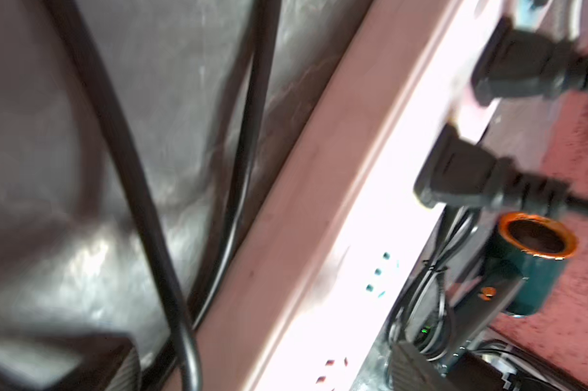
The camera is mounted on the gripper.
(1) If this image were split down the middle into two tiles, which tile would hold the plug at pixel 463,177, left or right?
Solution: right
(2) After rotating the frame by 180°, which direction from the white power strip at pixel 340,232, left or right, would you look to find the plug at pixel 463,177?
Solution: left
